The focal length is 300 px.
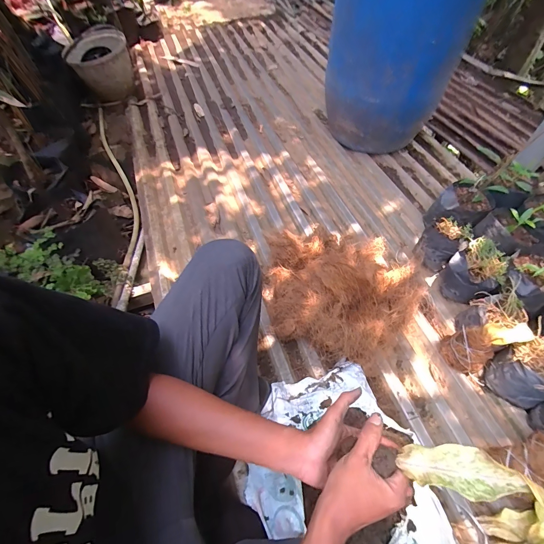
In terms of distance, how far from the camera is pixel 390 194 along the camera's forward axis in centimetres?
111.0

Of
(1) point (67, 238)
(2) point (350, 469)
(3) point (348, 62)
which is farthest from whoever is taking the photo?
(3) point (348, 62)

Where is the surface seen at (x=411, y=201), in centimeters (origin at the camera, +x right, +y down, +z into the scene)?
(52.3, -26.6, 111.8)

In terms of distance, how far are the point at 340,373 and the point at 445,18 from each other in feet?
3.384

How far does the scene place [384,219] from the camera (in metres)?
1.098

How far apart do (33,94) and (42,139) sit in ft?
1.145

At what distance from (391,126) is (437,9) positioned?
0.337 metres

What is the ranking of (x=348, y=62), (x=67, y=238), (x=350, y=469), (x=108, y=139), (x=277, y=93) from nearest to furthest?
(x=350, y=469) → (x=67, y=238) → (x=348, y=62) → (x=108, y=139) → (x=277, y=93)

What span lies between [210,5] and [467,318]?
258.3cm

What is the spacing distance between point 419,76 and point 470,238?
1.799 feet

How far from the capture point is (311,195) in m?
1.119

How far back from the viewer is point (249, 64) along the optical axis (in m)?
1.706

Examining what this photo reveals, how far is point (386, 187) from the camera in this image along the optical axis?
1123 millimetres

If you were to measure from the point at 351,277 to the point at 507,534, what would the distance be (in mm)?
583

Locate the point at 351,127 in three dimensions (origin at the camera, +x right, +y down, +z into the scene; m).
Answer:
(0.315, -0.571, 1.180)

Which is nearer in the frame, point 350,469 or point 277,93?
point 350,469

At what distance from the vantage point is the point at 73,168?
1.206 metres

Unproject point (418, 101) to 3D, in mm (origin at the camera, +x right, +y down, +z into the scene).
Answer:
(511, -593, 1035)

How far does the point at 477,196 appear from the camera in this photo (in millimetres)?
915

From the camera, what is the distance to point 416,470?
0.329 metres

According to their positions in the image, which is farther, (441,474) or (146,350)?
(146,350)

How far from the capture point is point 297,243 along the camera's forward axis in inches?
33.07

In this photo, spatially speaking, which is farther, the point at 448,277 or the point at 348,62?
the point at 348,62
